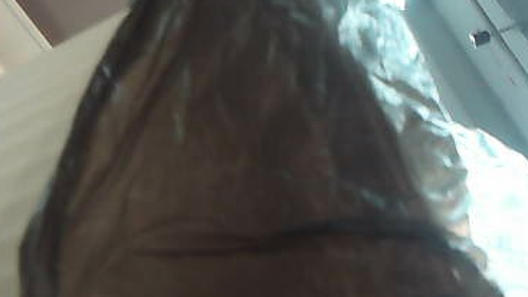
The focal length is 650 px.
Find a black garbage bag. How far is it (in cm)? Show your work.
Location: (249, 255)
Edges: (22, 287), (463, 179)
Apparent span = sqrt((463 - 22)**2 + (287 - 179)**2) = 454 px
Physical span ~ 9.1 cm
Distance from the camera = focal length * physical span / apparent span = 650 * 9.1 / 454 = 13.0 cm
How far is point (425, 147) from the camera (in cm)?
13.3
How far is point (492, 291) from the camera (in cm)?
12.9
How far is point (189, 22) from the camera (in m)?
0.152
